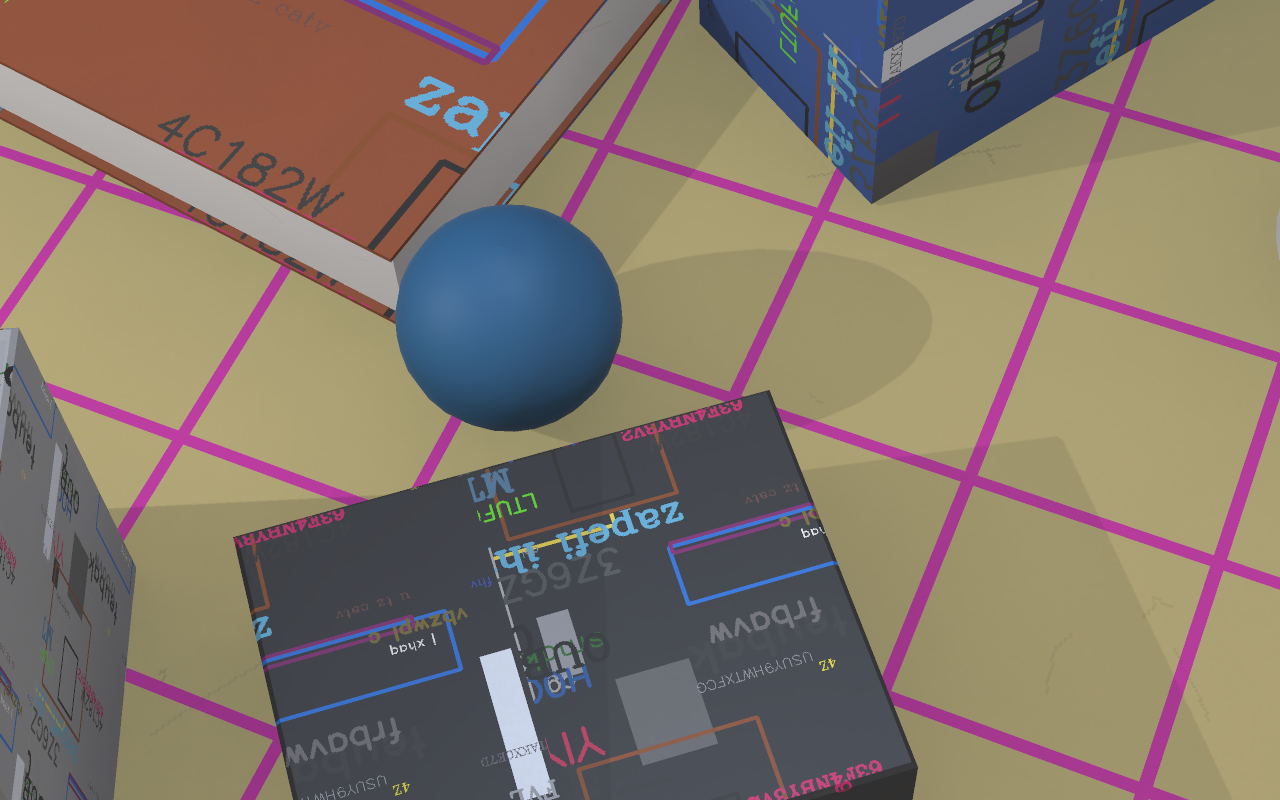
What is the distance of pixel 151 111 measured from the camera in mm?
417

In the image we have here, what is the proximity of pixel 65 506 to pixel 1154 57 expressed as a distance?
0.231 meters

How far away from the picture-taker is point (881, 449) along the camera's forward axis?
0.397 meters

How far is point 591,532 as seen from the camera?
35.8cm

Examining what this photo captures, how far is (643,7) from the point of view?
449 mm

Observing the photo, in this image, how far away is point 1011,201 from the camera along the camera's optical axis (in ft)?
1.397

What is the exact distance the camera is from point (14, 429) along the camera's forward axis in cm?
32.2

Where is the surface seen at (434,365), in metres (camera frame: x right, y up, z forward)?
(-0.035, 0.006, 0.378)

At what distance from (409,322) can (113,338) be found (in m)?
0.069

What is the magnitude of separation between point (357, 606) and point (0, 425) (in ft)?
0.214

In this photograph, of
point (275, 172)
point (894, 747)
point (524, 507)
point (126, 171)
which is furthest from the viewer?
point (126, 171)

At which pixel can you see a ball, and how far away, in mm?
(508, 317), 372 mm

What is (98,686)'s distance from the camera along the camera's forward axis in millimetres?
361

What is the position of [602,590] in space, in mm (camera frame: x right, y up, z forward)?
(-6, -30, 352)

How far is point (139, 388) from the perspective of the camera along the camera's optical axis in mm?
411

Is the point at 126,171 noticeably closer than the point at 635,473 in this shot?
No

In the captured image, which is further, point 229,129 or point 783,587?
point 229,129

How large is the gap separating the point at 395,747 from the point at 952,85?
0.163 m
